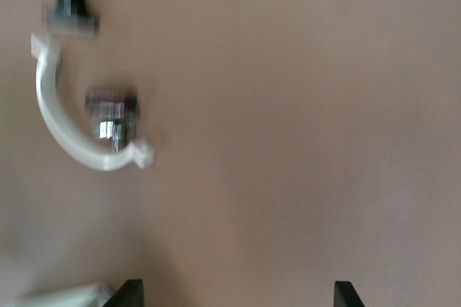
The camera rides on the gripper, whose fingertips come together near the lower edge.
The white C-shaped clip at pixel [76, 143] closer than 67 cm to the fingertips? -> yes
